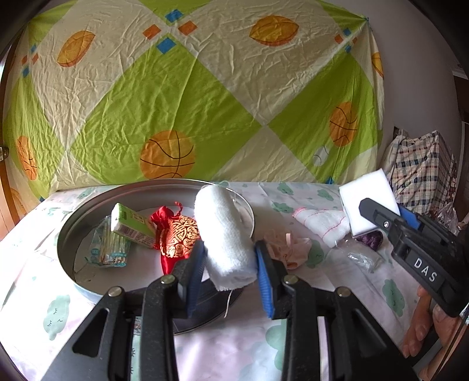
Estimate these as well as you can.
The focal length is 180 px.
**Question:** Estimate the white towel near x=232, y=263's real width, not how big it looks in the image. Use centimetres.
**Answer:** About 2.9 centimetres

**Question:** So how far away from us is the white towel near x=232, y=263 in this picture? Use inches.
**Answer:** About 3.8 inches

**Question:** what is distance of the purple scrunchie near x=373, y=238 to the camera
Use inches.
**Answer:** About 9.3 inches

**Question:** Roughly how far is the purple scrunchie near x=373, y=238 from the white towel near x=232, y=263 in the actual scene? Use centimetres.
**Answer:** About 29.2 centimetres

